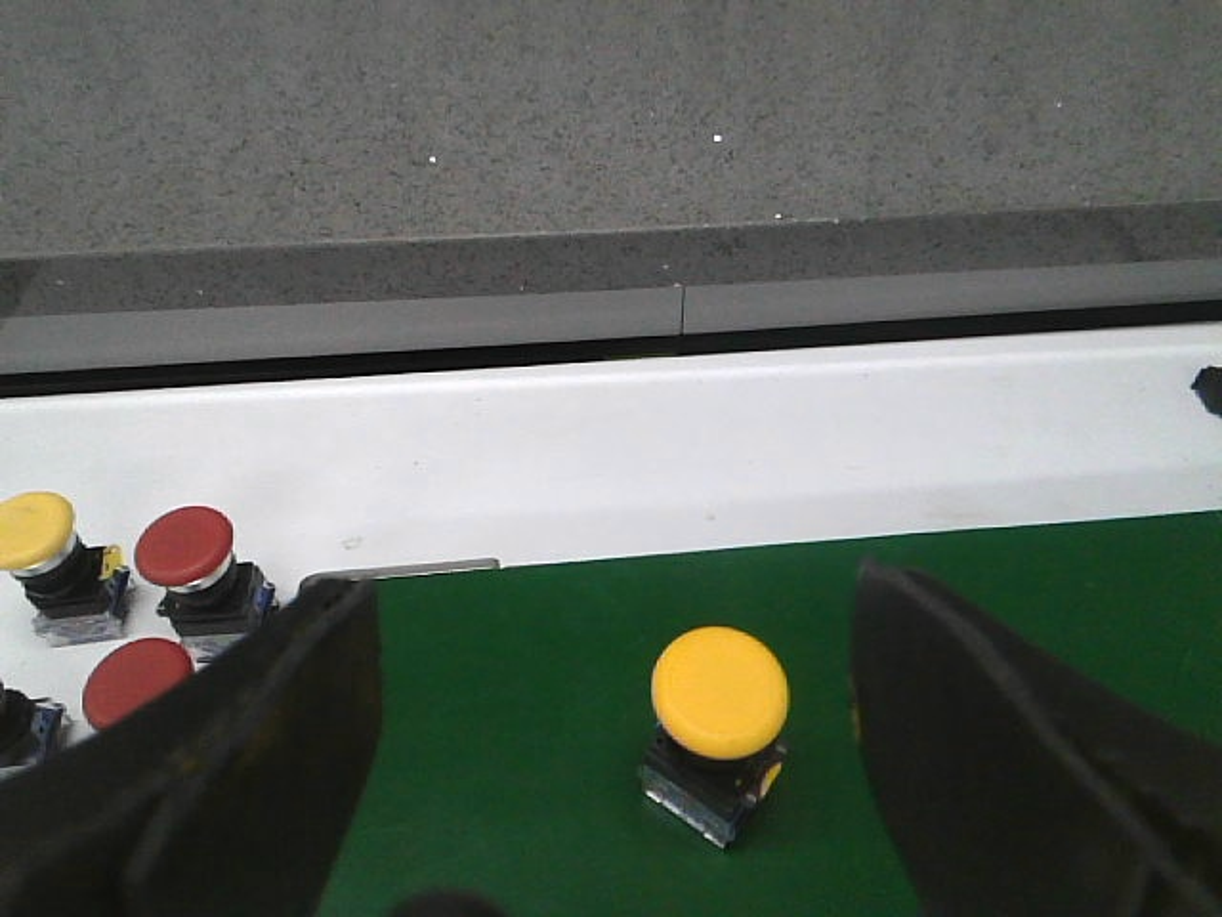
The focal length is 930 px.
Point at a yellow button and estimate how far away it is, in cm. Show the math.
Location: (718, 682)
Endpoints: (653, 693), (787, 693)
Size in pixels = 787 − 653 = 134 px
Real size ≈ 3.8 cm
Distance = focal length × real size ÷ size in pixels = 930 × 3.8 ÷ 134 = 26.4 cm
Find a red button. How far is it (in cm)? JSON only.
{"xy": [142, 669], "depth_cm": 34.1}
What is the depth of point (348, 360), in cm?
55.2
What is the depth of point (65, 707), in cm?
39.6
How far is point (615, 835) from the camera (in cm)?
30.7
